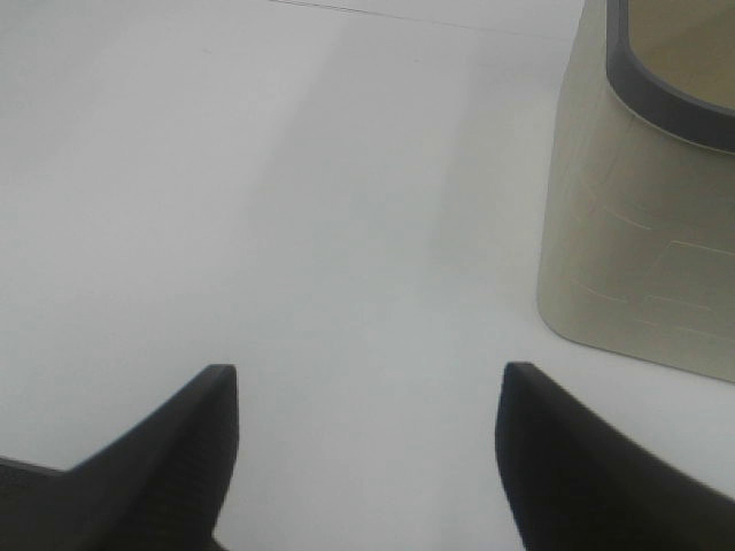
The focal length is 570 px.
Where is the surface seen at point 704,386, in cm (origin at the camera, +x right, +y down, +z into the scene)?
(22.9, 8.9, 39.5)

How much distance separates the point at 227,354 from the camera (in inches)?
15.58

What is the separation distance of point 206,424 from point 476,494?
28.8cm

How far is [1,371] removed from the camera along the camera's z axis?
38.1 centimetres

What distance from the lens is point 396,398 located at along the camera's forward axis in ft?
1.247

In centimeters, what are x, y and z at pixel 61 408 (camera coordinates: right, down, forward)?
(-19.4, 9.6, 36.7)

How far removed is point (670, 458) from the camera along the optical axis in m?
0.363

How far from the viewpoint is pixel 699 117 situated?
9.61 inches

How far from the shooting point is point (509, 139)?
553 mm

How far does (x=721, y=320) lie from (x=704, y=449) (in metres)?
0.087

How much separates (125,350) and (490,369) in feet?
0.821

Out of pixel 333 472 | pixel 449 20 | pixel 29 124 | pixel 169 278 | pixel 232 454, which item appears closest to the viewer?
pixel 232 454

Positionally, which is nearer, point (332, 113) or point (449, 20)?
point (332, 113)

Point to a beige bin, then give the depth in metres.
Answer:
[643,254], 0.319 metres

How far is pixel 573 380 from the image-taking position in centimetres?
39.4

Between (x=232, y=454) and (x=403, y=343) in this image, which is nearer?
(x=232, y=454)

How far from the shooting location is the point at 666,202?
287 mm
